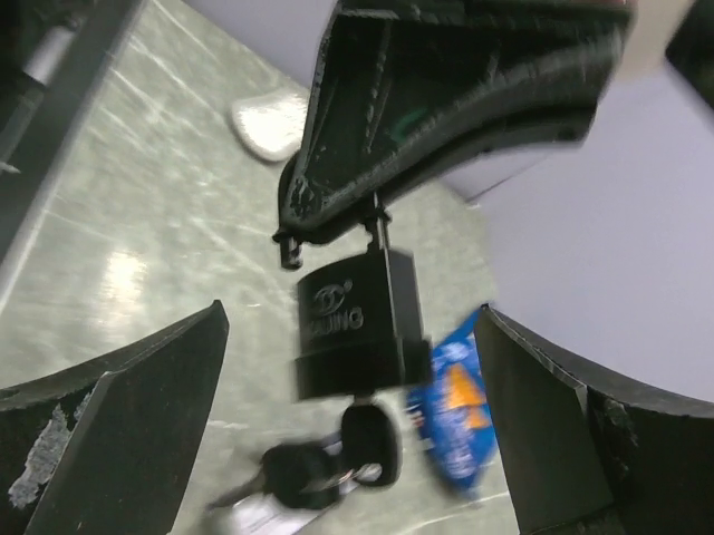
the black padlock seen at x=363, y=344_width: 4.4 centimeters
the key seen at x=370, y=437_width: 1.9 centimeters
3D dist the black padlock seen at x=363, y=344 to the key seen at x=370, y=437: 3.1 centimeters
the black padlock seen at x=363, y=344 distance from lens: 14.2 centimeters
the key seen at x=370, y=437 observed depth: 14.3 centimeters
